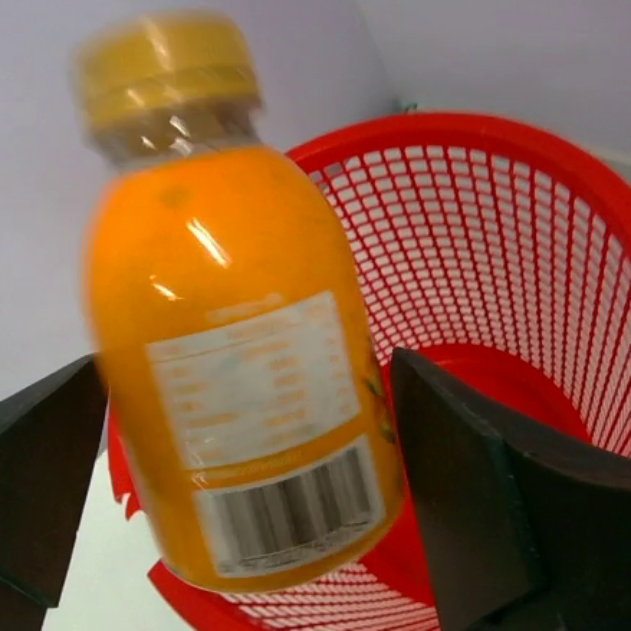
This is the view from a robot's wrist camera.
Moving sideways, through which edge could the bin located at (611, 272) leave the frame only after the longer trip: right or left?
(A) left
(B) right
A
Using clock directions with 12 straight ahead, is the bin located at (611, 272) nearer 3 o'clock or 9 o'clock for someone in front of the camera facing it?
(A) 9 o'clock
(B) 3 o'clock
A
